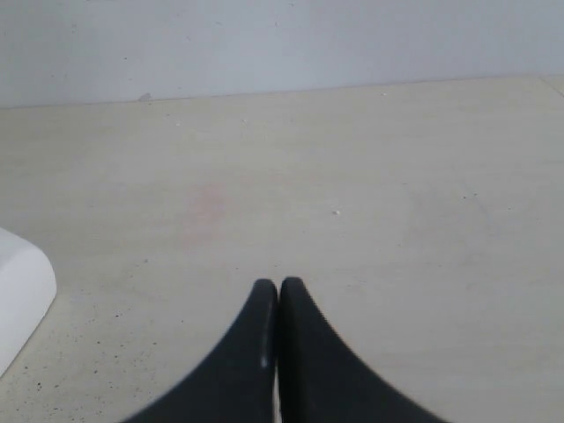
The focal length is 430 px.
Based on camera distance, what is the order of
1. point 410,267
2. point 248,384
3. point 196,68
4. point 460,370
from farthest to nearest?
point 196,68, point 410,267, point 460,370, point 248,384

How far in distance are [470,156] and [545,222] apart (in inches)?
4.77

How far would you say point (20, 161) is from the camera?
55.6 cm

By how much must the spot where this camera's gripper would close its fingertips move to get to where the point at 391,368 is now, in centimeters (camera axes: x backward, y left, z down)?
(-16.6, -7.3, 8.3)

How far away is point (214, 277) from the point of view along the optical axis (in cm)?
36.4

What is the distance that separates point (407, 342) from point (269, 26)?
47.5 centimetres

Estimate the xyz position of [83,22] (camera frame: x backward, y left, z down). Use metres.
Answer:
(-0.621, 0.279, -0.242)

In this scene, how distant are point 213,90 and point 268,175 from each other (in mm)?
258

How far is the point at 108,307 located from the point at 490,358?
28.0cm

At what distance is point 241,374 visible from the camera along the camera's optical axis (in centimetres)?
7.3

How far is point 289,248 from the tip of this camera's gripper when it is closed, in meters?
0.267

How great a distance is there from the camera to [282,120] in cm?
59.8

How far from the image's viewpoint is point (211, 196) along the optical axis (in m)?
0.463

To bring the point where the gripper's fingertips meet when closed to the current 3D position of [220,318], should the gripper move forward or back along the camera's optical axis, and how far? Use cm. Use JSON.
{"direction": "forward", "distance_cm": 20.9}

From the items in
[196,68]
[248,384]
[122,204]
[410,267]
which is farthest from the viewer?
[196,68]

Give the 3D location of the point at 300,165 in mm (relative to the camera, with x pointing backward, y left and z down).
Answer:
(-500, -23, -32)

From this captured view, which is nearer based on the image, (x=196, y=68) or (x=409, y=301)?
(x=409, y=301)

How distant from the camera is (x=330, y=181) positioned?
0.468 meters

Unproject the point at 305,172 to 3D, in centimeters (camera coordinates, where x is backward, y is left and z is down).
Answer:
(-48.6, -2.8, -2.3)

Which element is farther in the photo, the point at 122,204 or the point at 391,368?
the point at 122,204

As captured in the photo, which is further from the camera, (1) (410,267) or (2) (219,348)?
(1) (410,267)

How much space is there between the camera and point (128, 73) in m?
0.668

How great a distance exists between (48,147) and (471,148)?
1.751ft

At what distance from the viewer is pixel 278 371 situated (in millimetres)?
103

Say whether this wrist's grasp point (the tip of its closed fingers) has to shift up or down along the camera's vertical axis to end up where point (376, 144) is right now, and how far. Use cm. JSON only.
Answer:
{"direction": "up", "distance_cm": 9.1}

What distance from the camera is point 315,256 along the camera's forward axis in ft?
1.236

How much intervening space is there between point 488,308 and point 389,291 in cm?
7.0
